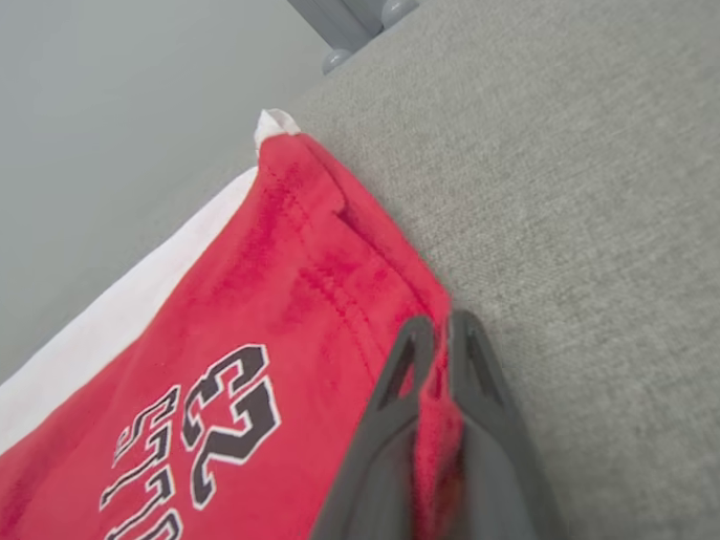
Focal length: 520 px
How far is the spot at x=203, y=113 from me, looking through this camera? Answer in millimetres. That's 568 mm.
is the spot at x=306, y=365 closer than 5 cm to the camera nope
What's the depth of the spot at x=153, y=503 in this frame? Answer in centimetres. That's 13.0 cm.
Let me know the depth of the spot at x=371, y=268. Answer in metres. Depth: 0.126 m.
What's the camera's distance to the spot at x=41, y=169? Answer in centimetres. Roughly 62.0 cm from the viewpoint.
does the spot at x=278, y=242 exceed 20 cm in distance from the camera nope
